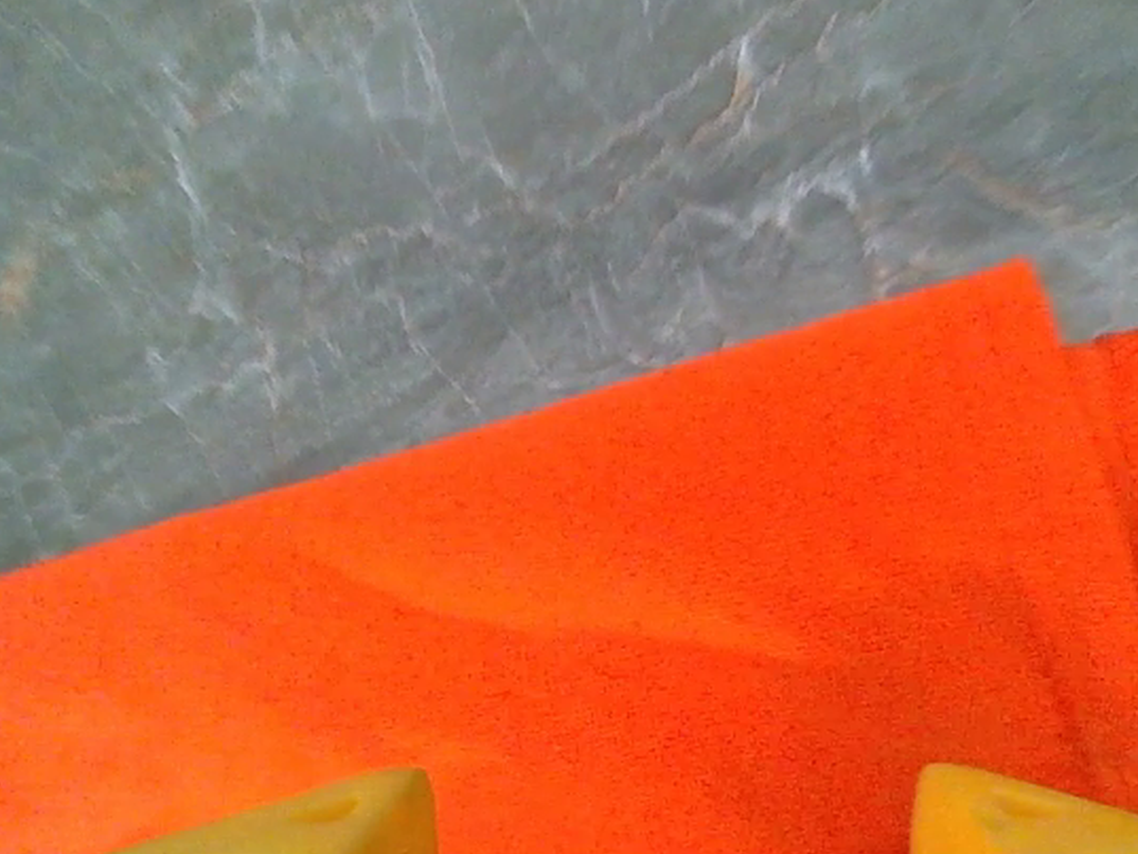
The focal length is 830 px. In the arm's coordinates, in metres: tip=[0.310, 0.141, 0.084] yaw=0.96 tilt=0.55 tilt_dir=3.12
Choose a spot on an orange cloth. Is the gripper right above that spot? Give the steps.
Orange cloth: pixel (674, 617)
Going straight down, the gripper lands at: (766, 702)
Gap right in the picture: about -0.017 m
Gap up in the picture: about 0.012 m
Picture right, in the arm's axes = (cos(yaw), sin(yaw)) = (cos(0.96), sin(0.96)) = (0.574, 0.819)
Picture up, in the arm's axes = (-sin(yaw), cos(yaw)) = (-0.819, 0.574)
Move = gap right * picture right + gap up * picture up = -0.017 * (0.574, 0.819) + 0.012 * (-0.819, 0.574) = (-0.020, -0.007) m
New position = tip + move = (0.310, 0.141) + (-0.020, -0.007) = (0.290, 0.134) m
Length of the move = sqrt((-0.020)^2 + (-0.007)^2) = 0.021 m
Lined up (within 0.02 m)? 0.021 >= 0.02, so no
